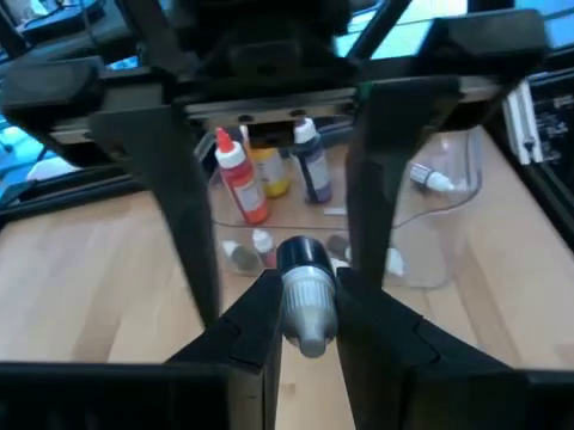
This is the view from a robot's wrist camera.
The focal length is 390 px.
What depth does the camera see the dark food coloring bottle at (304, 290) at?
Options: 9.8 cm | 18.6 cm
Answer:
9.8 cm
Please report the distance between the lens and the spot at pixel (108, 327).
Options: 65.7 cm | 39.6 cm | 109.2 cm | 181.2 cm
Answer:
39.6 cm
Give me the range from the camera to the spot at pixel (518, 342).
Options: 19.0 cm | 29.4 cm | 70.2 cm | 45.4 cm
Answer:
29.4 cm
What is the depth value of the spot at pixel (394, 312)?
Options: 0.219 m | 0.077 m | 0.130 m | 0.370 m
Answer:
0.077 m
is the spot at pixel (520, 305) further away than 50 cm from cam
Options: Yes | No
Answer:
No
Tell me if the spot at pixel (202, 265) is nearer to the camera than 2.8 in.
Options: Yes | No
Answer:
No
